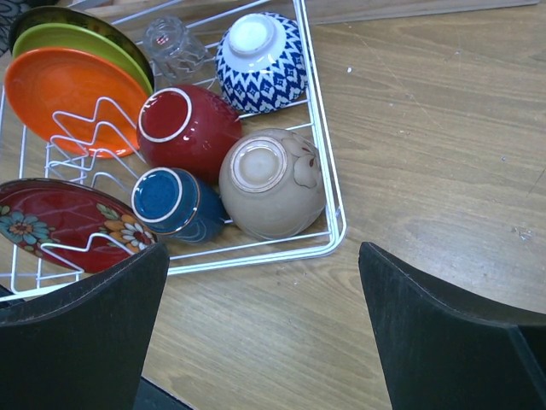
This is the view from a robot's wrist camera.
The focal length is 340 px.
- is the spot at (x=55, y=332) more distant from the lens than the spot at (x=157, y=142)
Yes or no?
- No
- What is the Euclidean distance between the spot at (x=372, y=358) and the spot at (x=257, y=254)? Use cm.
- 15.1 cm
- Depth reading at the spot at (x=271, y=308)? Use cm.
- 34.8 cm
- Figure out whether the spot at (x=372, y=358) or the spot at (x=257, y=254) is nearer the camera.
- The spot at (x=372, y=358)
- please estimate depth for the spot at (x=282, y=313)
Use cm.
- 34.3 cm
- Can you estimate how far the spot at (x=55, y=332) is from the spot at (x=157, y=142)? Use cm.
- 27.2 cm
